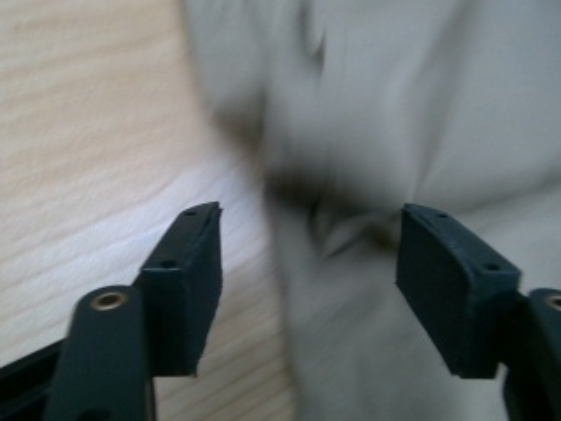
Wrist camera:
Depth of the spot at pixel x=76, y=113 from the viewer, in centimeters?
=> 14.0
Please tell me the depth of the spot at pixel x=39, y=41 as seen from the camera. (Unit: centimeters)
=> 15.3
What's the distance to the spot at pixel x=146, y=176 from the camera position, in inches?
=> 5.2
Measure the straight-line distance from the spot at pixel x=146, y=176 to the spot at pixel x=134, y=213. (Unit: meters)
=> 0.014
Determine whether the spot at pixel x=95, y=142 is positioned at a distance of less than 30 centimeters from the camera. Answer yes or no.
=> Yes
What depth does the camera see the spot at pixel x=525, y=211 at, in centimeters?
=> 13.7
